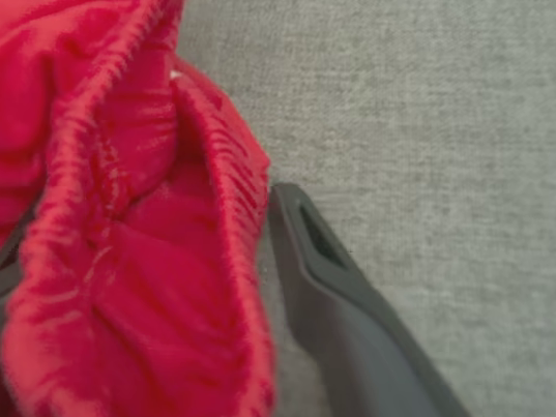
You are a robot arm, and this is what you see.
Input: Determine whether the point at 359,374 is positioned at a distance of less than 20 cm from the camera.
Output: yes
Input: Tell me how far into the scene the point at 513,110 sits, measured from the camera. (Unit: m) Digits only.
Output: 0.113
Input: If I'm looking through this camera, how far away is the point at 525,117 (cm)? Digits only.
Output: 11.2
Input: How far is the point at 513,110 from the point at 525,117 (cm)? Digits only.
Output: 0.3
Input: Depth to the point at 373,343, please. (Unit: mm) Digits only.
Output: 77
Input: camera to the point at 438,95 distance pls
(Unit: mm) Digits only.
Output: 115
